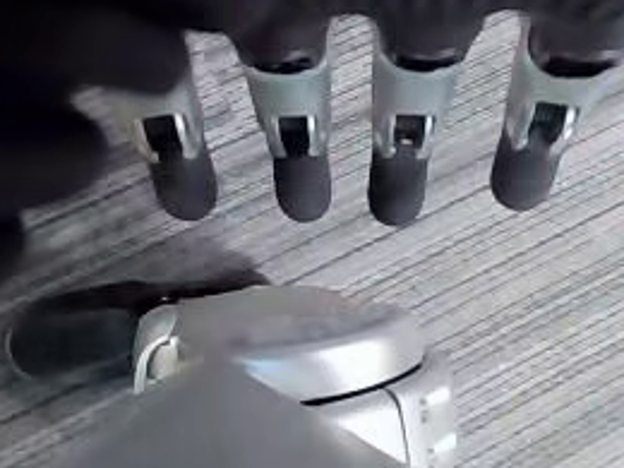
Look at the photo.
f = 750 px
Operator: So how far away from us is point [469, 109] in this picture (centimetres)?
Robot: 58.1 centimetres from the camera.
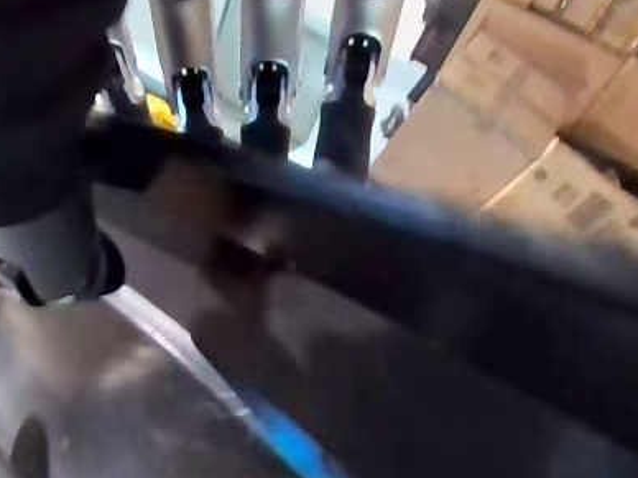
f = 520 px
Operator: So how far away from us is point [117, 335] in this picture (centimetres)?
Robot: 16.7 centimetres from the camera.
